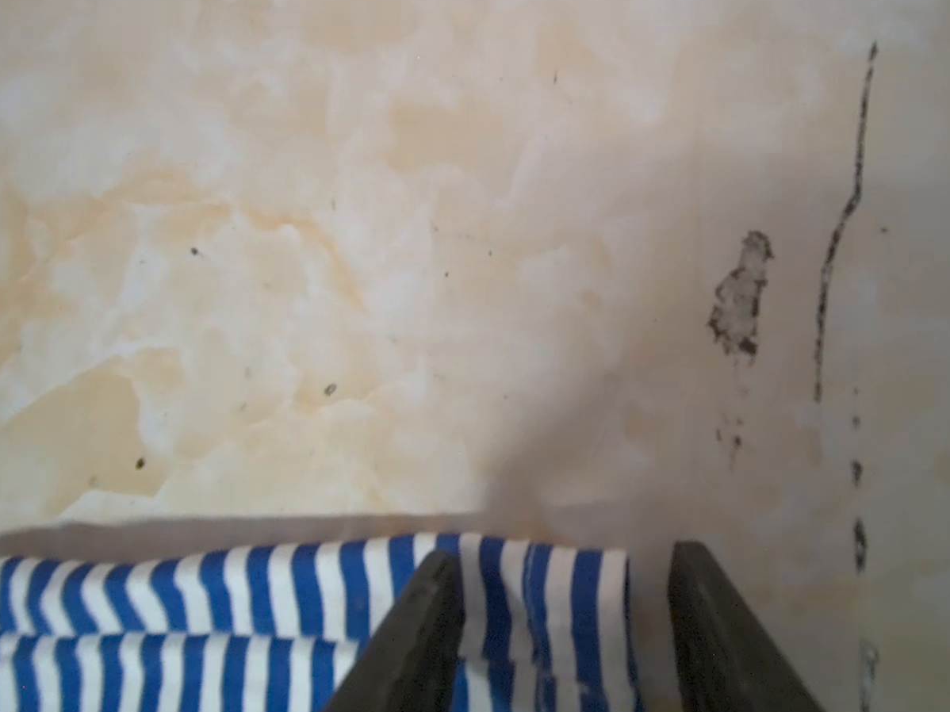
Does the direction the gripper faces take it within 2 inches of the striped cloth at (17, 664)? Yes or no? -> No.
